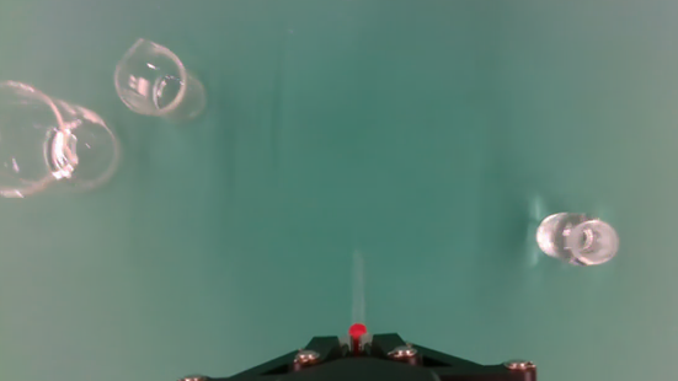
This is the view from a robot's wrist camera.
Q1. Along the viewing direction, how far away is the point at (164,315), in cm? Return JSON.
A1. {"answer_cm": 55}

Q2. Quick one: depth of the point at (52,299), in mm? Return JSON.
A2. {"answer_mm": 555}

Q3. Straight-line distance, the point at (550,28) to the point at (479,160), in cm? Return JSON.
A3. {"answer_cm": 14}

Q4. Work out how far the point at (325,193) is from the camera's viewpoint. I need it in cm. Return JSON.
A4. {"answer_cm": 54}

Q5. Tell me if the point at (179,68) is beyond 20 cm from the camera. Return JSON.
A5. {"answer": true}

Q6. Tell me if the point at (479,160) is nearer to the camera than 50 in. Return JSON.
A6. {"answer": true}

